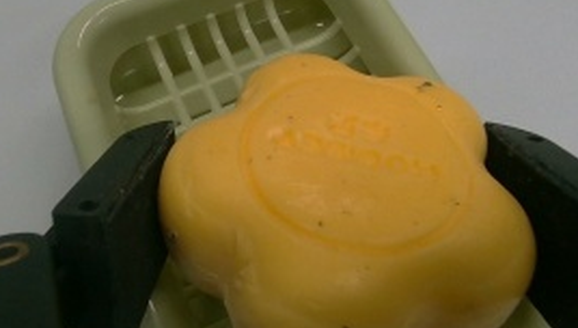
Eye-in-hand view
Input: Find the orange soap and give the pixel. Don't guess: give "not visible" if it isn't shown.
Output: (350, 214)
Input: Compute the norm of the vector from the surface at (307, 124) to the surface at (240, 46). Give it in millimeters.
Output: 67 millimetres
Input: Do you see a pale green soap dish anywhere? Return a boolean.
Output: True
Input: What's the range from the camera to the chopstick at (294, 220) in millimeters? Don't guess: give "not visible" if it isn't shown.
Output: not visible
